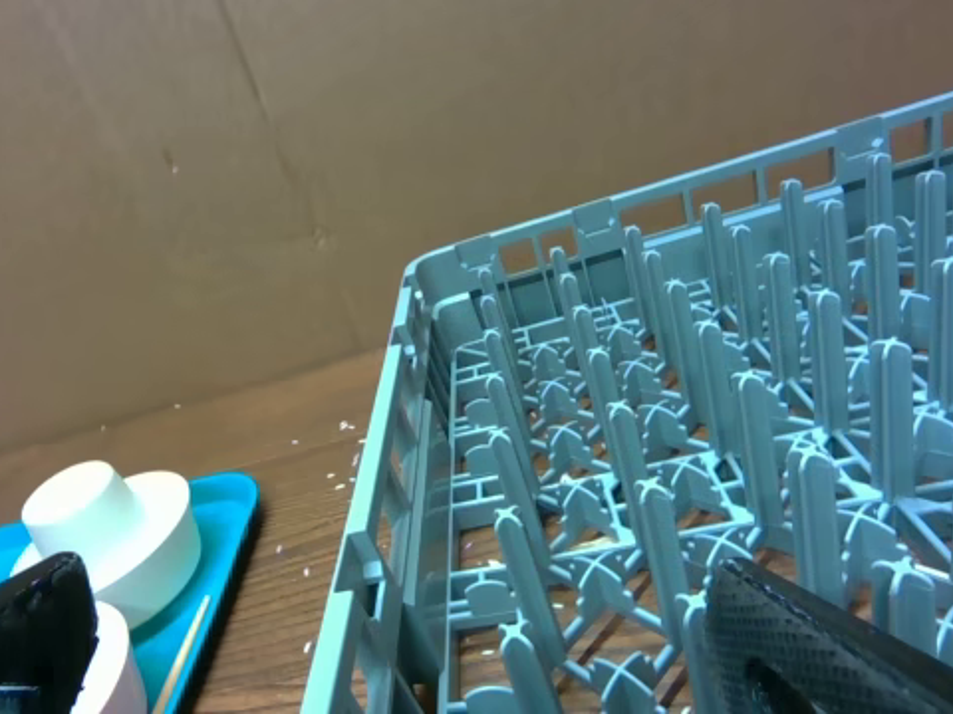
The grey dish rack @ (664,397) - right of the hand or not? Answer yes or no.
Yes
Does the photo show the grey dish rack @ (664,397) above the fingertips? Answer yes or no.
Yes
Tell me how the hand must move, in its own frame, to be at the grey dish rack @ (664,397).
Right by 16.7 centimetres / down by 12.3 centimetres / forward by 28.9 centimetres
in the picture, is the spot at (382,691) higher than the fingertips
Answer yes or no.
No
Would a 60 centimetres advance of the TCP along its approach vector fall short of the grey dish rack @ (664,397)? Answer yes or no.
No
